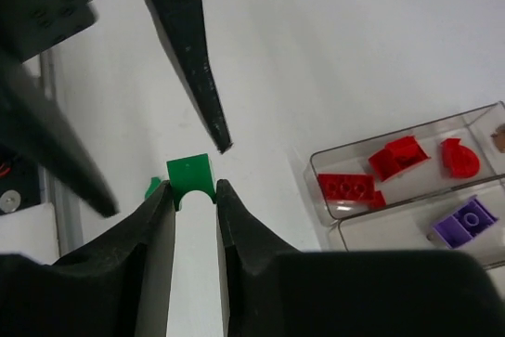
In camera coordinates, the purple lego has a depth of 15in.
The physical length of the purple lego comes to roughly 2in.
